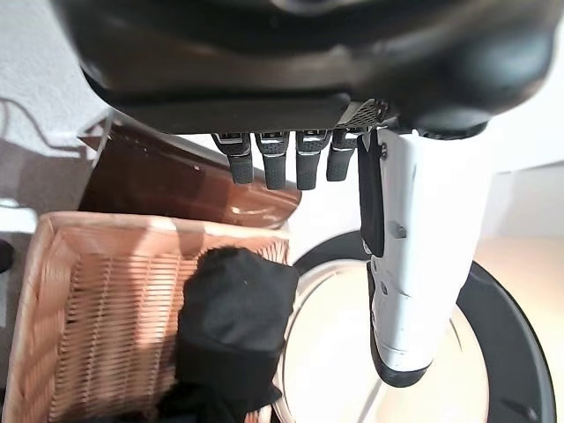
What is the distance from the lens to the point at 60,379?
23.9 cm

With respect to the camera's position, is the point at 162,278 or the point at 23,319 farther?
the point at 162,278

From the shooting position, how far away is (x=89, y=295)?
0.249 metres

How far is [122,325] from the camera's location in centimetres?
26.8

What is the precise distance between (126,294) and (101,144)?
13.9 centimetres

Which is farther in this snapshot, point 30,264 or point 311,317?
point 311,317

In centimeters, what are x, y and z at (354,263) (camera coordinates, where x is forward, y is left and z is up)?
(41.5, -9.5, -8.3)

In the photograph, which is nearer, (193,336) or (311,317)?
(193,336)

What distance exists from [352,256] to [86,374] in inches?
13.27

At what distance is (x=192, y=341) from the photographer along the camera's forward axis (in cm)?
27.4

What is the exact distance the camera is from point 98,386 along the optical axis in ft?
0.846

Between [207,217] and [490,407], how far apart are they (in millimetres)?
332

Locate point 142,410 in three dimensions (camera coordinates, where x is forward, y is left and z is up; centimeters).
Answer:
(28.2, 14.5, -20.1)

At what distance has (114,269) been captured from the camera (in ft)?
0.851

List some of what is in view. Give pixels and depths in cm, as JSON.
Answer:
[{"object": "basket", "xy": [96, 308], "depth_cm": 25.3}, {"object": "dark garment", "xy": [233, 308], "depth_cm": 27.2}]

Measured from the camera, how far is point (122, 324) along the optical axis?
0.878 ft

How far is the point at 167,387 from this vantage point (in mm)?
298

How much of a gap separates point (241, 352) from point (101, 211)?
191 millimetres
